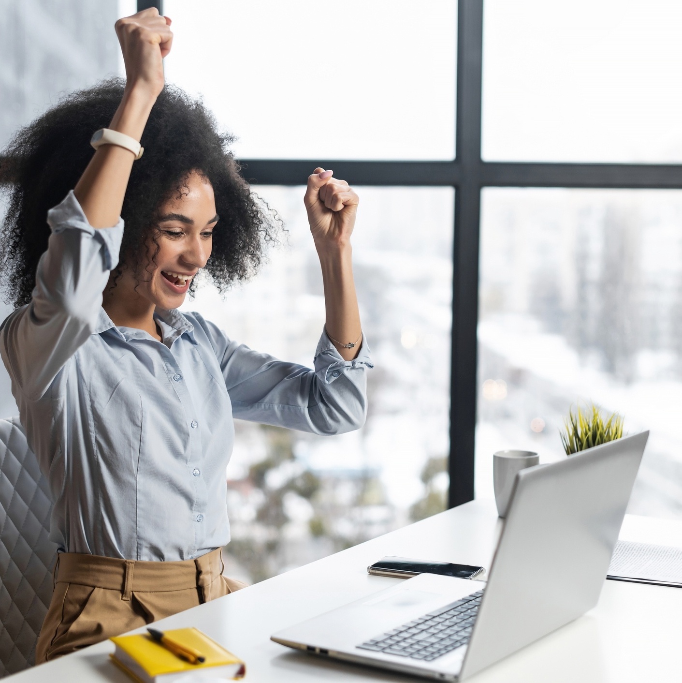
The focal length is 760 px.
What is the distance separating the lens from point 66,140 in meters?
1.47

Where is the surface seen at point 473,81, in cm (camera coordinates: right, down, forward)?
(38, -75, 222)

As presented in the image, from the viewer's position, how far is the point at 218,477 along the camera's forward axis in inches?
57.7

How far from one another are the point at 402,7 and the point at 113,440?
5.26 ft

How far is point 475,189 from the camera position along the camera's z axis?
225 centimetres

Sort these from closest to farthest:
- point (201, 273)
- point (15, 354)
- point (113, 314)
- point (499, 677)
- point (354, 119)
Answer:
1. point (499, 677)
2. point (15, 354)
3. point (113, 314)
4. point (201, 273)
5. point (354, 119)

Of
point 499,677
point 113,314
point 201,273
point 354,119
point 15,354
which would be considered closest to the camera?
point 499,677

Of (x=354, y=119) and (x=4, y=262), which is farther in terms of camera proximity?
(x=354, y=119)

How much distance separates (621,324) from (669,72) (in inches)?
29.6

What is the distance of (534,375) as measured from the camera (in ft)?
7.75

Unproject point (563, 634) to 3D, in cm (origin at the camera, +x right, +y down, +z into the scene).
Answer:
(29, 38, 100)

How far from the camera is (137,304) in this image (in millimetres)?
1479

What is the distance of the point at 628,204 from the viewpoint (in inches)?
90.4

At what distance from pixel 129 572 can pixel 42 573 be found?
348mm

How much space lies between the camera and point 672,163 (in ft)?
7.36

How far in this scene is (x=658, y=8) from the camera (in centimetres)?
223

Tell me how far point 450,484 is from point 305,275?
78 centimetres

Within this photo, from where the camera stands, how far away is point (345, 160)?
2271mm

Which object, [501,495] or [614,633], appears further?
[501,495]

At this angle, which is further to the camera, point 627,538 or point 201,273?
point 201,273

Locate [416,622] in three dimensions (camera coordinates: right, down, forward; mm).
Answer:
(95, 353, 961)

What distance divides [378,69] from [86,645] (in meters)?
1.76

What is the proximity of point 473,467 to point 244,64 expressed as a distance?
1.40 m
